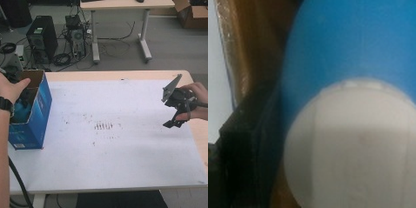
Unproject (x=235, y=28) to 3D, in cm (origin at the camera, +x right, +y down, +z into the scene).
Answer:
(-2.8, -2.8, 10.8)

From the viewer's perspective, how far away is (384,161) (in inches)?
2.51

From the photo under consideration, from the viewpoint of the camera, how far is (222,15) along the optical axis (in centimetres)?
10.6

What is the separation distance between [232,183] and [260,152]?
0.43 inches

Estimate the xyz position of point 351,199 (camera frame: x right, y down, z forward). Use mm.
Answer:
(9, 22, 66)

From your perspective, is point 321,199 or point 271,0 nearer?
point 321,199

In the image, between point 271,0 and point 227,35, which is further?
point 271,0

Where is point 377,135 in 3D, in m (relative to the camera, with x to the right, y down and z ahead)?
(0.015, 0.007, 0.063)

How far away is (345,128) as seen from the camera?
64mm

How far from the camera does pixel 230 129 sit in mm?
73

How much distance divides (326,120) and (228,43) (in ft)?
0.20

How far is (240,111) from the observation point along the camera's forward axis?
8.1 cm

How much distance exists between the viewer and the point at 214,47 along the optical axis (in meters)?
0.28

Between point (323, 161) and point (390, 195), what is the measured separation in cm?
1.7

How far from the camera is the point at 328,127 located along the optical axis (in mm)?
64

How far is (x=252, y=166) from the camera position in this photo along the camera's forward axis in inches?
2.93

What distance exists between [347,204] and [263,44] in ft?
0.24

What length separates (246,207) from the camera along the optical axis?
0.08 meters

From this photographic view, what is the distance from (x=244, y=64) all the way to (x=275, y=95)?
14mm

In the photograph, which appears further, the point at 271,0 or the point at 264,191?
the point at 271,0

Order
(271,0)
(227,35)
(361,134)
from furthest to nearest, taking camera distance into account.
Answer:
(271,0), (227,35), (361,134)

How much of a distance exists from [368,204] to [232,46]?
75 mm

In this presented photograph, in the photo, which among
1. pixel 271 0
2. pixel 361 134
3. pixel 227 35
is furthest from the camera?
pixel 271 0
